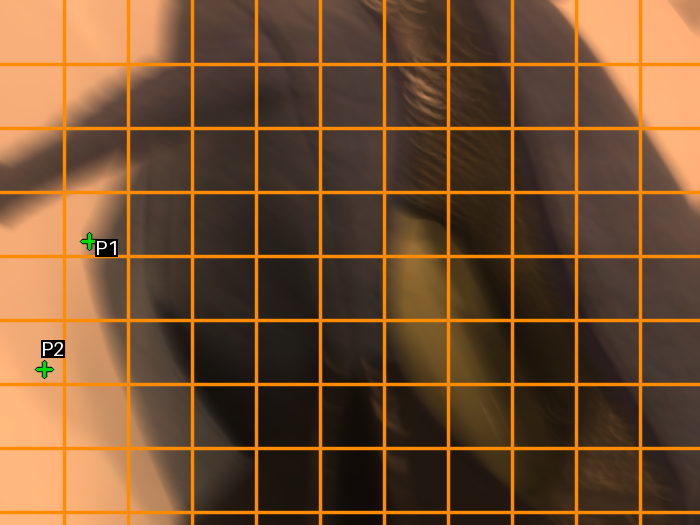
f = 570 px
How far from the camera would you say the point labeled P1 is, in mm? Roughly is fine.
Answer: approx. 259mm
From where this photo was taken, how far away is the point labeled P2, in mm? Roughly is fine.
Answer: approx. 233mm
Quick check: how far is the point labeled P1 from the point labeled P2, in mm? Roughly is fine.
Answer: approx. 60mm
